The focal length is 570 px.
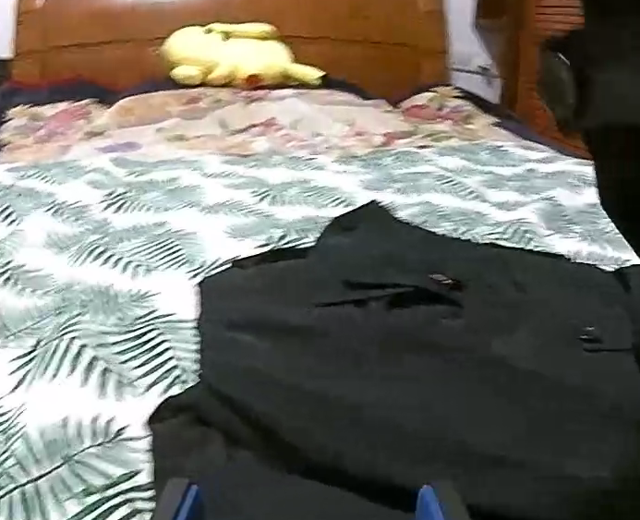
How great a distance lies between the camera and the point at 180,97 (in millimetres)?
1480

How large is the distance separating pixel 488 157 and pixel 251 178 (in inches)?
18.40

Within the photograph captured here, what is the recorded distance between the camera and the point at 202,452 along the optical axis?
0.27 m

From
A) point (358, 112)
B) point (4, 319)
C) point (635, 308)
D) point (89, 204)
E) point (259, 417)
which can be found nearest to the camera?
point (259, 417)

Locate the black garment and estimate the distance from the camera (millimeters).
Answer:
[456,344], 408 millimeters

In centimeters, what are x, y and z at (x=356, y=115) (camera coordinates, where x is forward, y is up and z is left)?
(147.1, 38.4, -9.4)

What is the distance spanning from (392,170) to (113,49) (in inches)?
45.59

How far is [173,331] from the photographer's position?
417 millimetres

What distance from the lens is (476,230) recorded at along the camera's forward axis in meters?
0.67

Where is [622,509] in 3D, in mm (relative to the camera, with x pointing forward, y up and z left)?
(232, -118, -152)

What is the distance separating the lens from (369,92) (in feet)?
6.09

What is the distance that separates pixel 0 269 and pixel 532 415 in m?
0.48

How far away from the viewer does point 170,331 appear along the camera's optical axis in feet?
1.37

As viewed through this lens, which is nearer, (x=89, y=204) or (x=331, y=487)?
(x=331, y=487)

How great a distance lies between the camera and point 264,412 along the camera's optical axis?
290mm

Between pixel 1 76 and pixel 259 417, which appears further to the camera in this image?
pixel 1 76

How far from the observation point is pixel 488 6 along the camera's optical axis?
6.353 feet

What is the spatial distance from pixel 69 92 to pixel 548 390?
1.54 meters
